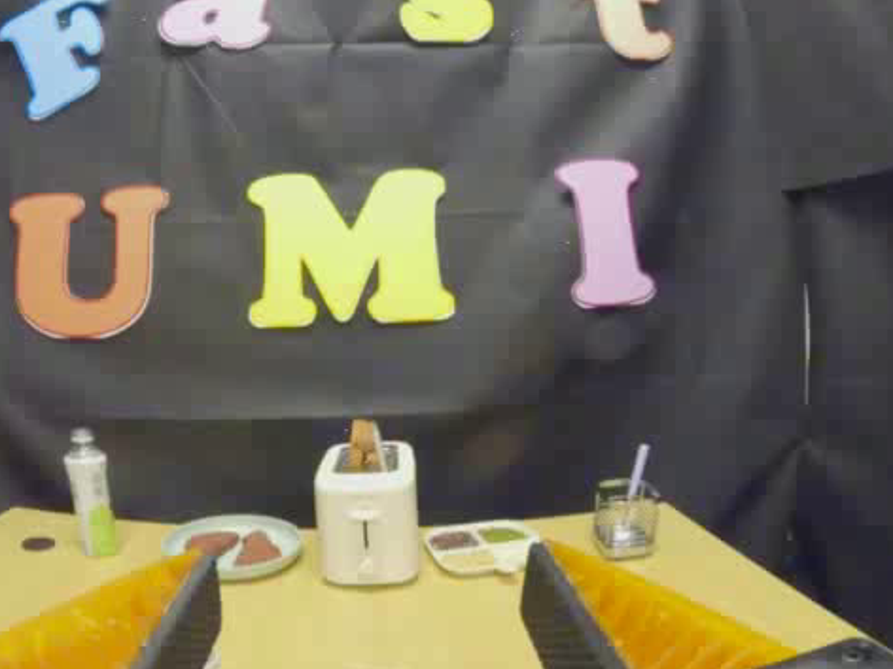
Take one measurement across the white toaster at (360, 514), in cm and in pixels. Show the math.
Actual size ≈ 12.5 cm
Edge pixels: (316, 518), (416, 510)
Size in the image = √((416 − 316)² + (518 − 510)²) = 100 px
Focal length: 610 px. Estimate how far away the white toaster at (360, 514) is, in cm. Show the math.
Distance = focal length × actual size ÷ size in the image = 610 × 12.5 ÷ 100 = 76.2 cm
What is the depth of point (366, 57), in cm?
107.5
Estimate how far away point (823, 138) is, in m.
0.852
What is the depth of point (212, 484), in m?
0.993
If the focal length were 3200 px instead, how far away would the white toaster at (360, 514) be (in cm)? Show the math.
Distance = focal length × actual size ÷ size in the image = 3200 × 12.5 ÷ 100 = 400.0 cm
